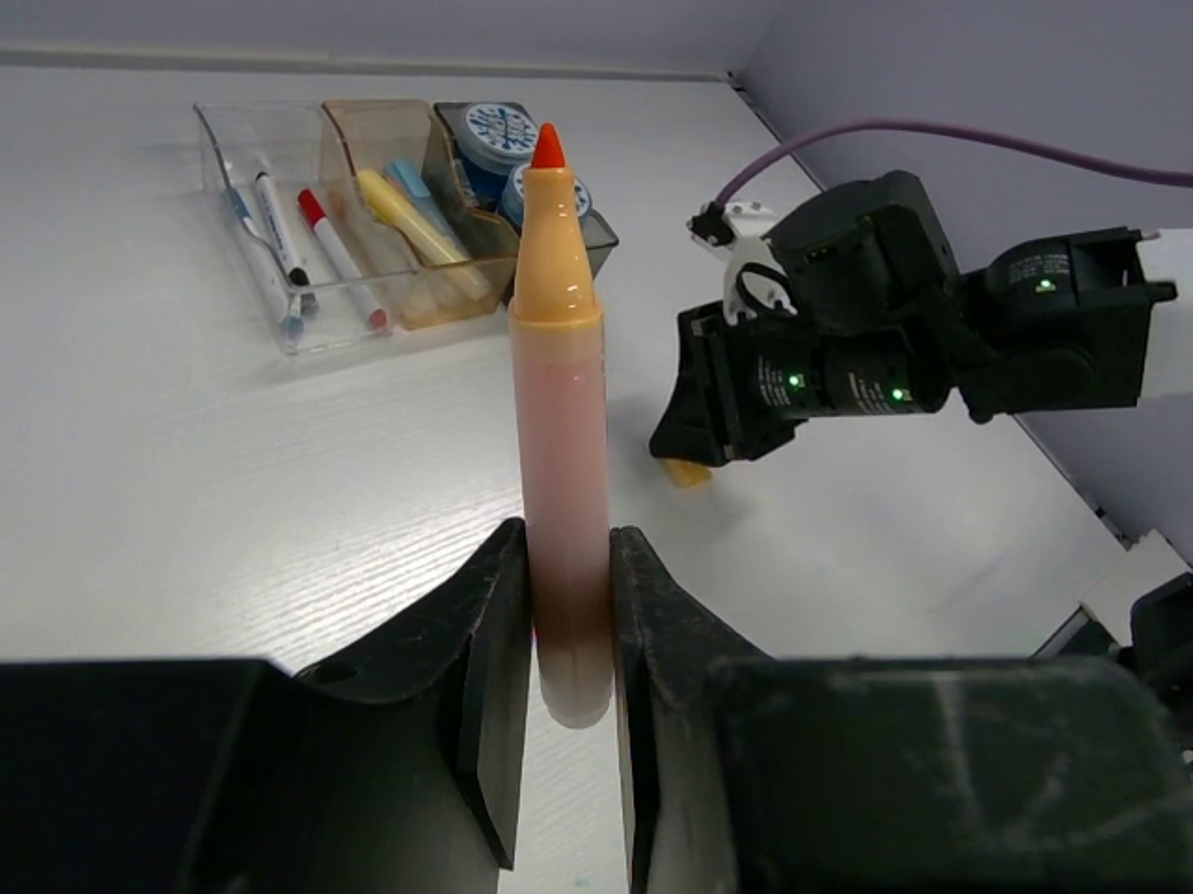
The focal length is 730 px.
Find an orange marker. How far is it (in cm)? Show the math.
Pixel: (556, 317)
Edge pixels: (520, 428), (605, 423)
Apparent span = sqrt((605 - 520)^2 + (428 - 423)^2) = 85 px
Physical span ≈ 1.3 cm
Distance from the camera = focal length * physical span / apparent span = 730 * 1.3 / 85 = 11.2 cm
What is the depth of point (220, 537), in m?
0.376
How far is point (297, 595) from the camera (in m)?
0.376
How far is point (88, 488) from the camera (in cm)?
36.3
